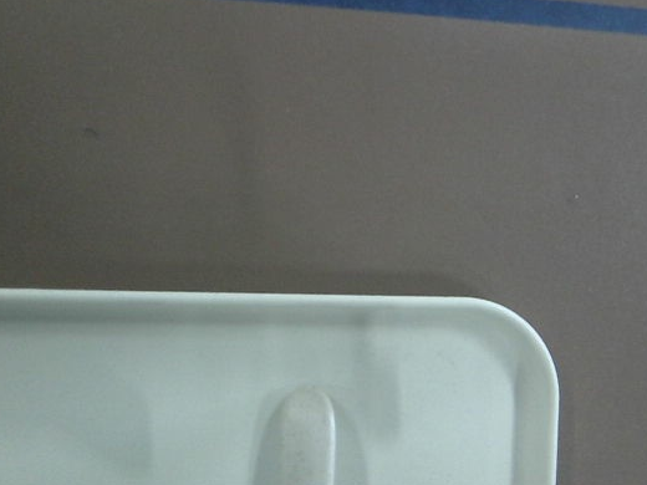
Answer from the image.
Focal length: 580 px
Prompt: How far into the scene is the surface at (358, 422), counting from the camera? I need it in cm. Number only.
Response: 19.2

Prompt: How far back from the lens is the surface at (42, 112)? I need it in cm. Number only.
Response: 18.3

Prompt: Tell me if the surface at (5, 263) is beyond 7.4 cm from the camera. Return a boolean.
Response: True

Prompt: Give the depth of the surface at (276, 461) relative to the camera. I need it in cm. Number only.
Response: 18.8

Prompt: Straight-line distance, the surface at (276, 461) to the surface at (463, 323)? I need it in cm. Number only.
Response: 7.6

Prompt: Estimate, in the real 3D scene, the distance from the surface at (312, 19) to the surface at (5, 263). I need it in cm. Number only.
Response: 12.5

